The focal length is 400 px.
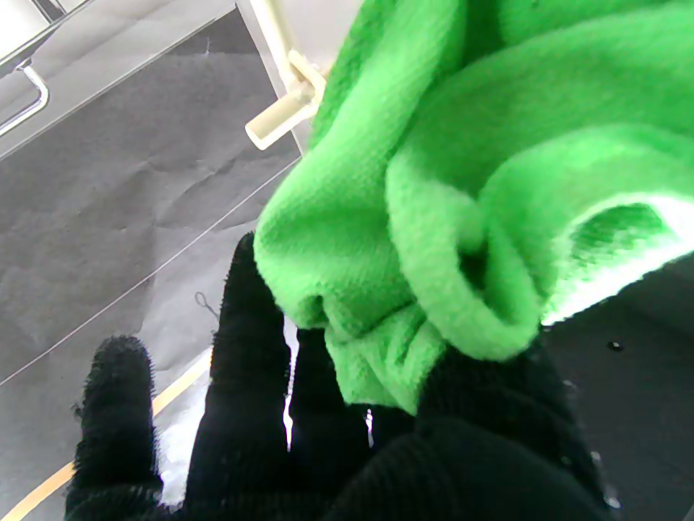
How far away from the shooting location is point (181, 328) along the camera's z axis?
1.609 feet

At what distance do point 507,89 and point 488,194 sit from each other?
0.057 feet

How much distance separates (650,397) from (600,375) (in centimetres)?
26.3

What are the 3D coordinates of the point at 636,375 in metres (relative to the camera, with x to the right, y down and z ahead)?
(1.575, 0.626, 2.226)

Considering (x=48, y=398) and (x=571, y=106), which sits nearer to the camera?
(x=571, y=106)

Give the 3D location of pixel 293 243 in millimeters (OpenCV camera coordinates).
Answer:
(-11, -3, 78)

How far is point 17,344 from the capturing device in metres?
0.39

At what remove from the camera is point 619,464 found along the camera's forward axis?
1.95 m

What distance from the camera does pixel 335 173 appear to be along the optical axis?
7.4cm

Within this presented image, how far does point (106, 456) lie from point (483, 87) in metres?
0.11

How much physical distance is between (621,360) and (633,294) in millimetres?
479

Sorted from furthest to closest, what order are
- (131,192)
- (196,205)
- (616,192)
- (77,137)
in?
(196,205), (131,192), (77,137), (616,192)

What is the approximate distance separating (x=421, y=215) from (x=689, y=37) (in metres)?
0.04

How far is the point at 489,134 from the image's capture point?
70mm

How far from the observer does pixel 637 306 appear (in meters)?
2.50

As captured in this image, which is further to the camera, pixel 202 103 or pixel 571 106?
pixel 202 103

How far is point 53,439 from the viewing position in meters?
0.44

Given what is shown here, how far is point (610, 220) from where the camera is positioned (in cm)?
7.0

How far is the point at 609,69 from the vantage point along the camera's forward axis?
63 millimetres

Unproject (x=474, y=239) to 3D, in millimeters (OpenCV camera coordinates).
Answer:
(22, -4, 69)

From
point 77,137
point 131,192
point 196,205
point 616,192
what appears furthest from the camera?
point 196,205

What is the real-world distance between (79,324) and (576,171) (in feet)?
1.63

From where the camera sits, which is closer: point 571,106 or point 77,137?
point 571,106
